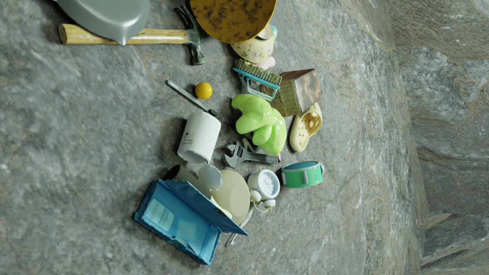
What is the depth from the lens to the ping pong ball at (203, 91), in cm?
82.5
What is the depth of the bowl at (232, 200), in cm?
86.9
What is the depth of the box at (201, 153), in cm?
78.8
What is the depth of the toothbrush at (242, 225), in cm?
93.5
